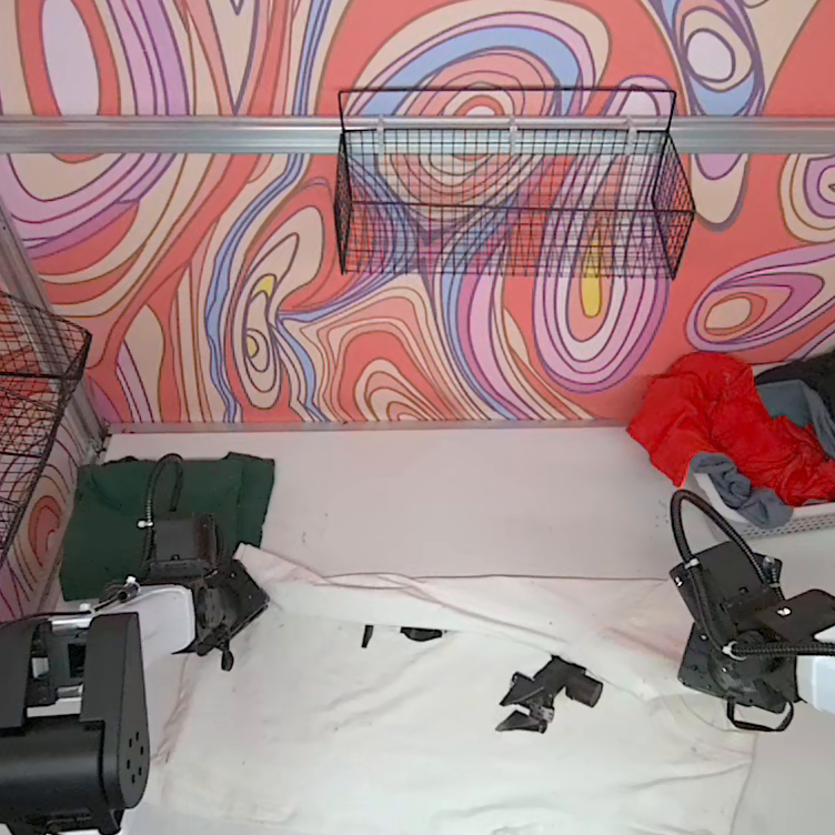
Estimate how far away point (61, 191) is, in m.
0.995
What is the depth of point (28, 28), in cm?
86.1
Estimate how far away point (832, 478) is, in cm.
109.0
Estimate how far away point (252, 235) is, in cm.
105.2
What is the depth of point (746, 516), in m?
1.002
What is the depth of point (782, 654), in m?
0.616
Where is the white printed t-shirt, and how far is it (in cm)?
(523, 726), 92.7 cm
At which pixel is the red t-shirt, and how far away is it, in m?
(685, 409), 1.094 m
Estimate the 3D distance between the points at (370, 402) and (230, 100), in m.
0.469
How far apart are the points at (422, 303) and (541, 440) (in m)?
0.285
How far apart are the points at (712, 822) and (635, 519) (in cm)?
41.7
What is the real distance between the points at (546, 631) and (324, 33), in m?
0.718
